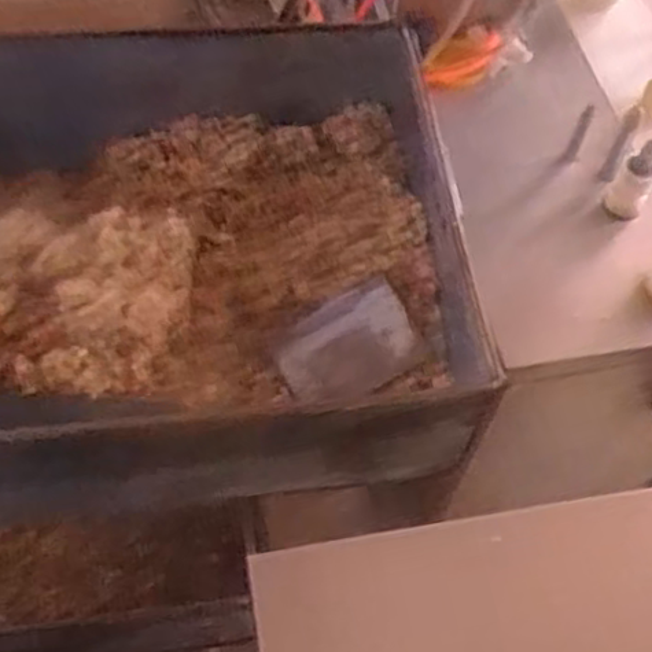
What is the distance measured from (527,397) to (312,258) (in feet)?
1.121

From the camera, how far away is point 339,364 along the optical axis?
2.886 ft

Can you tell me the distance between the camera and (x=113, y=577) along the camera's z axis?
921 millimetres

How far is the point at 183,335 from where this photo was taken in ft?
2.753

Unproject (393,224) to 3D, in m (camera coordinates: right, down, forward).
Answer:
(0.070, -0.105, 0.933)

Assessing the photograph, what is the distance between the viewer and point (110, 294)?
75.4 cm

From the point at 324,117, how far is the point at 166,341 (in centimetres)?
36.3

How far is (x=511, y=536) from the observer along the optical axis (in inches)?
24.27

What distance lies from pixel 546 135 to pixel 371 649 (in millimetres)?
961

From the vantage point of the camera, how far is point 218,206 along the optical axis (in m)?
0.997

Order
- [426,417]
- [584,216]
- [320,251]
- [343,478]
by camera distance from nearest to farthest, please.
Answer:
[426,417] < [343,478] < [320,251] < [584,216]

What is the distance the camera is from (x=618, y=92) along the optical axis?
126.9 centimetres

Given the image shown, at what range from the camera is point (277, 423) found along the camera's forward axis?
29.89 inches

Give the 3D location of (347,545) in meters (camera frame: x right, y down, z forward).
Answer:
(0.015, 0.150, 0.610)

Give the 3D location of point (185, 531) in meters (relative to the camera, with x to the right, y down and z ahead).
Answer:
(-0.143, 0.211, 0.919)

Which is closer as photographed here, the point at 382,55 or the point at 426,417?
the point at 426,417

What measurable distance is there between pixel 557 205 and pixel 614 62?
0.309 meters

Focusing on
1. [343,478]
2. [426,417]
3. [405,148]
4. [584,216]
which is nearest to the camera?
[426,417]

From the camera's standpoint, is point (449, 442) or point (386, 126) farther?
point (386, 126)

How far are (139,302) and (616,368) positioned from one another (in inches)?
22.76

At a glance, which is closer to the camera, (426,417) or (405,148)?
(426,417)

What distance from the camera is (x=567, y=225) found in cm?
114.0

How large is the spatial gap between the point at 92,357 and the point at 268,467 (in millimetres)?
183
